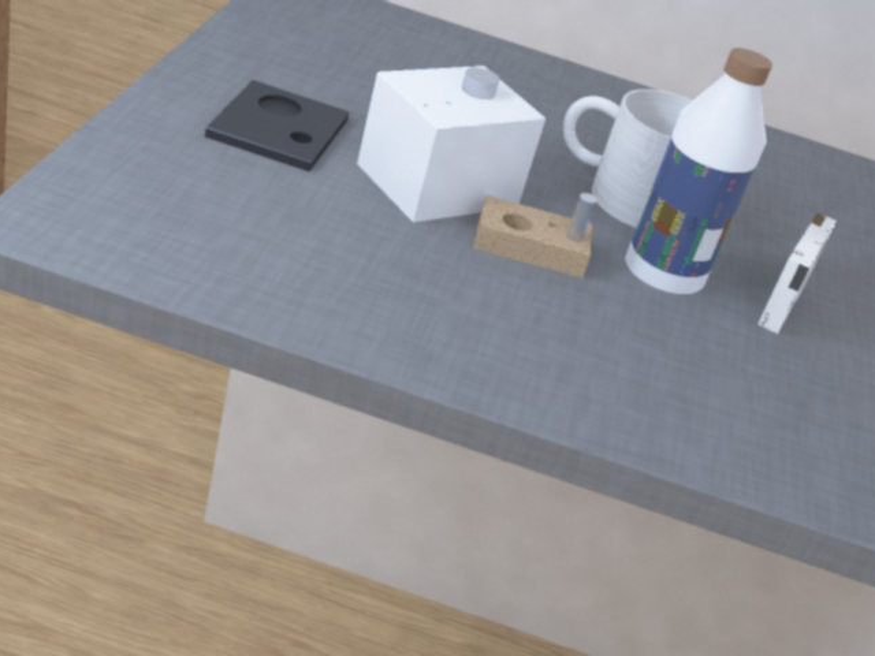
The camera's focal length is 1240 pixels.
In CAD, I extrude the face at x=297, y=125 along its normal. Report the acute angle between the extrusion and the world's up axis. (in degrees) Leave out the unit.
1
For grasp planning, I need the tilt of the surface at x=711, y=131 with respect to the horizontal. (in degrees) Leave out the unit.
62
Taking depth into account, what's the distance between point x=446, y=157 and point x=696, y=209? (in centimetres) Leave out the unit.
18
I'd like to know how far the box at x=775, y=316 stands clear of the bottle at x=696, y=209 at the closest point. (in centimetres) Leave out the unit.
5
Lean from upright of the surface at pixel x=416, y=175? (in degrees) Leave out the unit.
0
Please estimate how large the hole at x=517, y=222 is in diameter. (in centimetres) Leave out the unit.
2
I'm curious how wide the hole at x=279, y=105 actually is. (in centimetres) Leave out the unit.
3
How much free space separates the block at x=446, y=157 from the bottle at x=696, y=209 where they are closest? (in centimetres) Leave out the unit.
9
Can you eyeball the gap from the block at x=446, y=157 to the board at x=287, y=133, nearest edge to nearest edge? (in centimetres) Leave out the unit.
3
